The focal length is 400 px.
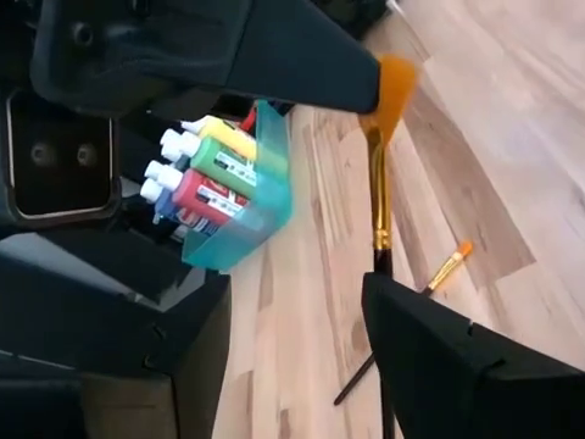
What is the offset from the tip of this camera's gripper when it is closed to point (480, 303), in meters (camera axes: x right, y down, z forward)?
(0.129, 0.040, 0.176)

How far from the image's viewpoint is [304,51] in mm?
95

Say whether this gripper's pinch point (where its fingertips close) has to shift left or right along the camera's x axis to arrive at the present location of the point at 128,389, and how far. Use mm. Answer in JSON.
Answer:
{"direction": "left", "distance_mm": 21}

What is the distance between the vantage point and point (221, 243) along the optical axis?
0.551 meters

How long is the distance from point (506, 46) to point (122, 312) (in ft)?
8.347

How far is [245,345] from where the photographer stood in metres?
0.481

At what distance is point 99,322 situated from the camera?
230.3cm

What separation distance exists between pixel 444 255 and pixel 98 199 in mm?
267

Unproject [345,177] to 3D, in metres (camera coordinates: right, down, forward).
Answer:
(0.062, -0.050, 0.476)

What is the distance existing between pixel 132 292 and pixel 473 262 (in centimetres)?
330.2

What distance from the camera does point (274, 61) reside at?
97 millimetres

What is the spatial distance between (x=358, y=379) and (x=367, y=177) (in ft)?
0.704

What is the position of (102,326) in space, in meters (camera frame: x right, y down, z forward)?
(-1.146, 0.644, 2.299)

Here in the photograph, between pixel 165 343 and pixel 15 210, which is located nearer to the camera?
pixel 165 343

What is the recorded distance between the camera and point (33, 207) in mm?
128

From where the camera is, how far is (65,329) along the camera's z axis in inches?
85.06

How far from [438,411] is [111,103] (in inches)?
4.15

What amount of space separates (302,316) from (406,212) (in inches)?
6.05

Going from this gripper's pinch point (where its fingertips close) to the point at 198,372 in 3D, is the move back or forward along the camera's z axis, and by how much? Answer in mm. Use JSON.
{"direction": "back", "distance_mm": 40}

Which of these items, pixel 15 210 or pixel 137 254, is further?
pixel 137 254

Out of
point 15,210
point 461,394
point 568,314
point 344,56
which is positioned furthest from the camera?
point 568,314

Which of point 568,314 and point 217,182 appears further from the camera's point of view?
point 217,182

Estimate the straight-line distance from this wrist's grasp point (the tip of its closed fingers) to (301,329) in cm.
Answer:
32.2

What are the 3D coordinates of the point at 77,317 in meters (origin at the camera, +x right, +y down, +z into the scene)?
(-1.283, 0.584, 2.255)

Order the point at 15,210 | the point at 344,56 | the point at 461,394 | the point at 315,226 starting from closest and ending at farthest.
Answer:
the point at 461,394
the point at 344,56
the point at 15,210
the point at 315,226

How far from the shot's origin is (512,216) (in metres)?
0.296

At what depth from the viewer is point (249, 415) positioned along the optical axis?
42.1 centimetres
